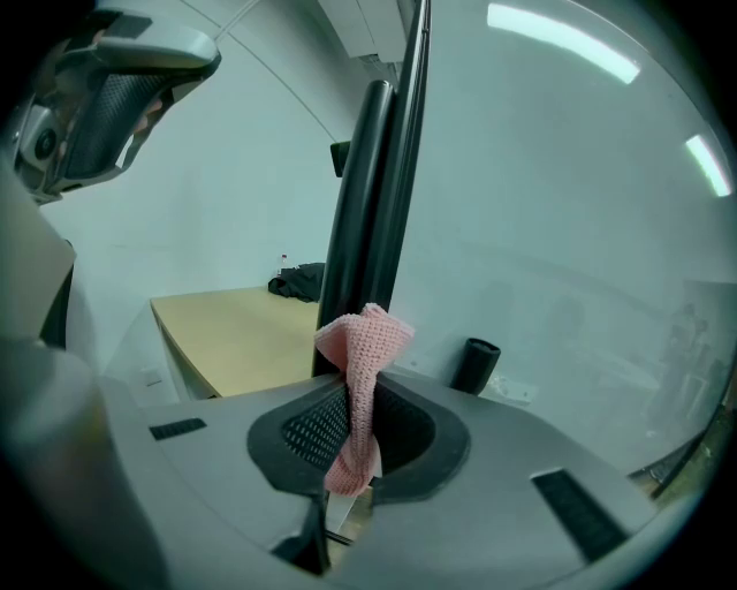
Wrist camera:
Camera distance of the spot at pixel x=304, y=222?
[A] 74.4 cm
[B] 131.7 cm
[B] 131.7 cm
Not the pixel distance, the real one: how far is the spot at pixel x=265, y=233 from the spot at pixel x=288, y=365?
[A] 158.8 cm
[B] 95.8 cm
[B] 95.8 cm
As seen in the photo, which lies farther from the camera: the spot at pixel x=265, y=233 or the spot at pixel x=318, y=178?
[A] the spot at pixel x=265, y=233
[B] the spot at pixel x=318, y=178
[B] the spot at pixel x=318, y=178
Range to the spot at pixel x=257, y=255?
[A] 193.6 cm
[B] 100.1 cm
[B] 100.1 cm
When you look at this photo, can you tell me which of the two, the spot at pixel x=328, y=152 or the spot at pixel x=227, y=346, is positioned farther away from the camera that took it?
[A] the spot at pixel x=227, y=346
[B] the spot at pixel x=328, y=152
[B] the spot at pixel x=328, y=152
